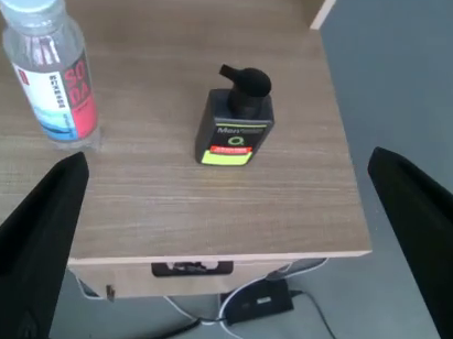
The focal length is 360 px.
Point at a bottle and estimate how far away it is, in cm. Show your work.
Position in the image: (237, 122)
Endpoints: (205, 109), (270, 128)
Apparent size = √((270 - 205)² + (128 - 109)²) = 68 px
Actual size ≈ 6.9 cm
Depth = focal length · actual size / apparent size = 360 · 6.9 / 68 = 36.5 cm
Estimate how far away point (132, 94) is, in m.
0.45
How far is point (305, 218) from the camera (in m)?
0.44
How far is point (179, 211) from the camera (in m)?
0.41
